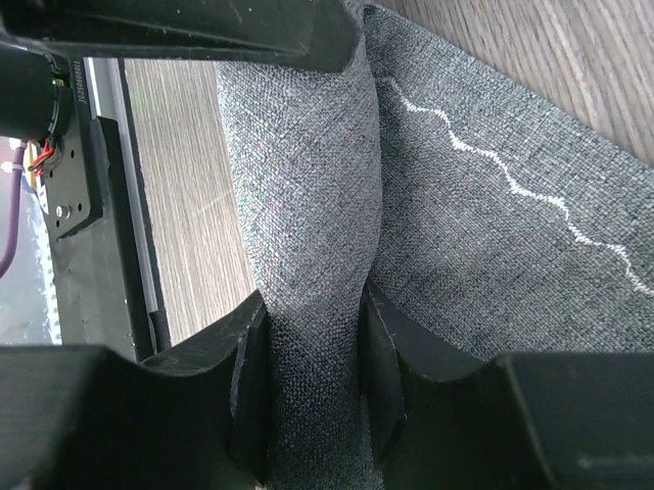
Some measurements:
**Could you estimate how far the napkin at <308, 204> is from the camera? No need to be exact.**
roughly 5 in

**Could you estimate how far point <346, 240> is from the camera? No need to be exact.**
roughly 5 in

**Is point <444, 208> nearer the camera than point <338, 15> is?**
no

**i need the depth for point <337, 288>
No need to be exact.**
roughly 5 in

